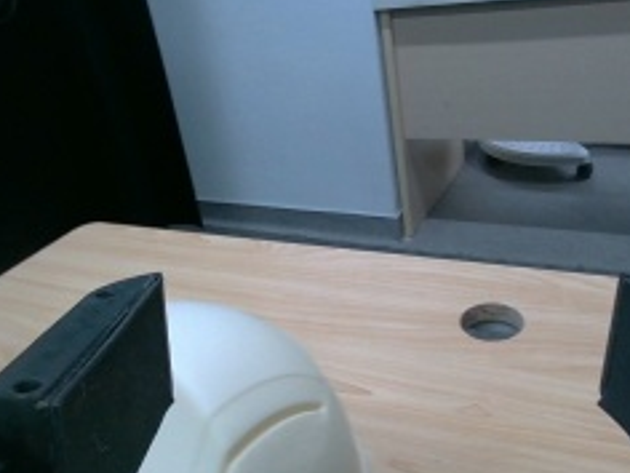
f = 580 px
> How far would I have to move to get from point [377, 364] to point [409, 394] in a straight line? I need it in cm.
~4.0cm
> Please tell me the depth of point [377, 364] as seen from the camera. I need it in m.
~0.432m
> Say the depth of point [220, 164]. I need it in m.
~1.964m
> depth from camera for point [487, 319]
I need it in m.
~0.457m
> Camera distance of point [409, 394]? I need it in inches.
~15.7in
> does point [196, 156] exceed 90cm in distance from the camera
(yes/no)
yes
